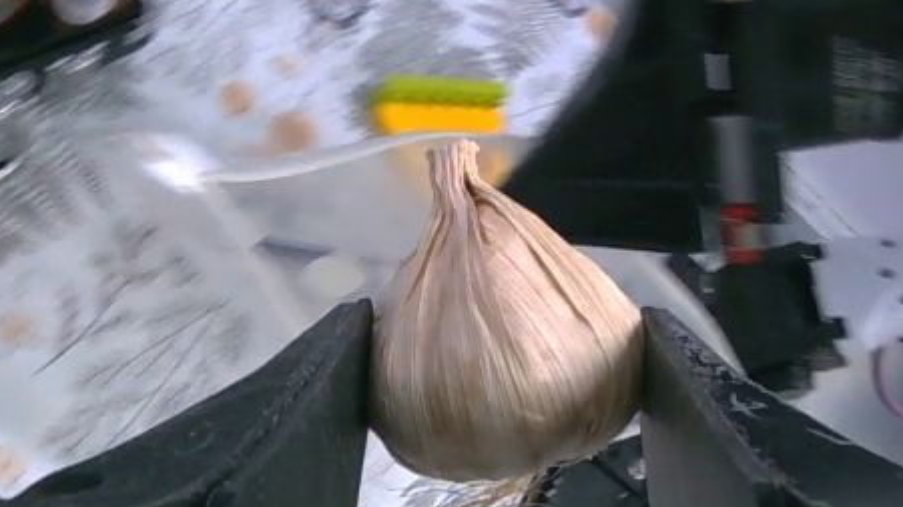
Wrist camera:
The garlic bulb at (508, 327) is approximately 4.1 centimetres in width.
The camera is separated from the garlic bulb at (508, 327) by 12.6 centimetres.
